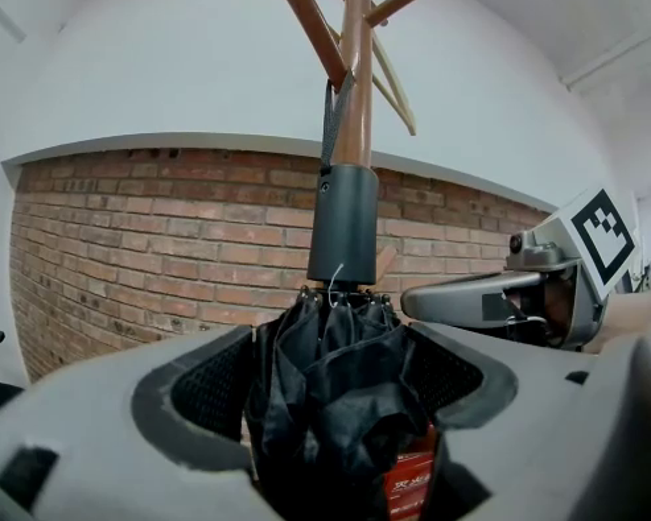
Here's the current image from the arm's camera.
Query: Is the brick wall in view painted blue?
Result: No, the bricks are reddish-brown.
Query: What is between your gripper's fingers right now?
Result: A folded black umbrella
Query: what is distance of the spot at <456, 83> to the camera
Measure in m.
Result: 0.435 m.
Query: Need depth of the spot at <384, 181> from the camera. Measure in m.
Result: 0.581 m.
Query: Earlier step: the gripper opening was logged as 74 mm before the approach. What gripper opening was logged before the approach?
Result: The logged gripper opening was 74 mm.
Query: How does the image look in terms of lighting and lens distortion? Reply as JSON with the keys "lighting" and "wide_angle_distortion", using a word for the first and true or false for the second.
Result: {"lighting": "bright", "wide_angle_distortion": true}
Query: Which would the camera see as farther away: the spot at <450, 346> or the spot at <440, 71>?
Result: The spot at <440, 71>.
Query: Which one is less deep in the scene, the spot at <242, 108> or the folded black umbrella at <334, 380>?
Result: The folded black umbrella at <334, 380>.
